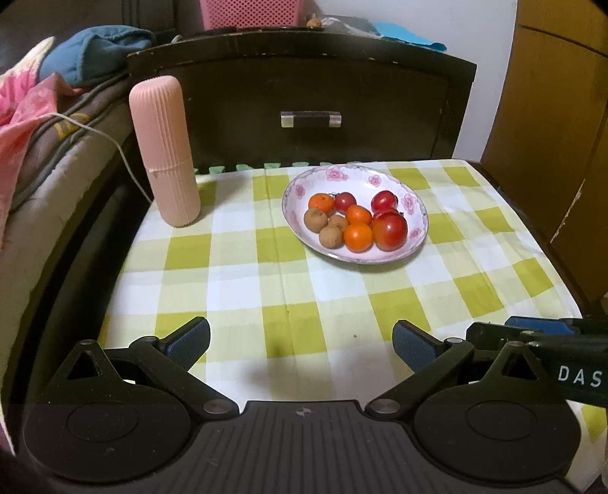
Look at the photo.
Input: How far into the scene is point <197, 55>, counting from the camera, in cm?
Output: 30.0
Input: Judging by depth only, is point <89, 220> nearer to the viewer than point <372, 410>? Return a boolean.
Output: False
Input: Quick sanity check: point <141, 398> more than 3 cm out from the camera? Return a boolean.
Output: True
